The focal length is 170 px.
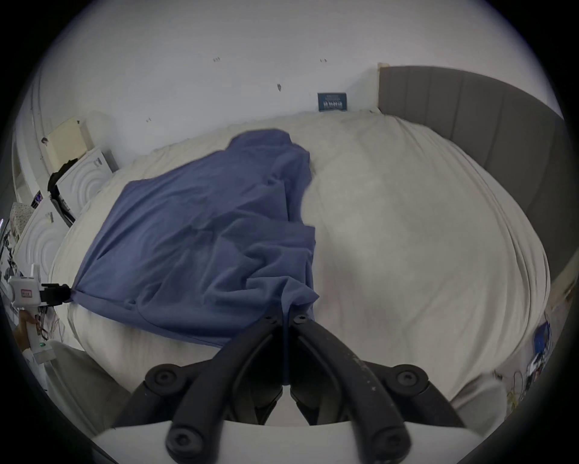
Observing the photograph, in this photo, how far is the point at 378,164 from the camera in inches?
11.77

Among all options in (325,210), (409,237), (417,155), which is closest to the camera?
(409,237)

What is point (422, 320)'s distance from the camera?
12.0cm

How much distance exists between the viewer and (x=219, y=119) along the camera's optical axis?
2.900 ft

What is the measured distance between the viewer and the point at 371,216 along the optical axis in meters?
0.216

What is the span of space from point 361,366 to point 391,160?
1.245 ft

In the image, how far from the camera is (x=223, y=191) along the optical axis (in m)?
0.267

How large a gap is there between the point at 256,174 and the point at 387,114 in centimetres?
80.2

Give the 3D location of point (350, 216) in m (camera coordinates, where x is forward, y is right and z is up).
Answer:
(0.222, 0.083, 0.021)

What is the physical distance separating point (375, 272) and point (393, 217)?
93 mm

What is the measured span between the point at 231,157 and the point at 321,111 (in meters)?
0.833

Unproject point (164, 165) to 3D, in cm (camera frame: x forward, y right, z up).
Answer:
(51.4, -48.5, 26.1)

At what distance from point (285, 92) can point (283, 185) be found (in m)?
0.919

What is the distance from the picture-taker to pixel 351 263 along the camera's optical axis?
178 mm

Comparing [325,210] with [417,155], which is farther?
[417,155]

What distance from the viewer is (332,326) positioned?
0.456ft

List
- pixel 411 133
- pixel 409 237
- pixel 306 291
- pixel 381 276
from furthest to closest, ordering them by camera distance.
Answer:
pixel 411 133
pixel 409 237
pixel 381 276
pixel 306 291

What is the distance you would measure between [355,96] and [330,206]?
1.017 metres

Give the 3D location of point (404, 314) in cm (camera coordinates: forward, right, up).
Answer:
(13.0, 11.1, -7.9)

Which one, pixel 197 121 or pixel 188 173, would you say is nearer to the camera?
pixel 188 173

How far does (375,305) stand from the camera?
143mm

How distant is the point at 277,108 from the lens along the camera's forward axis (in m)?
0.864

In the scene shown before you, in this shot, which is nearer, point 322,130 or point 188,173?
point 188,173
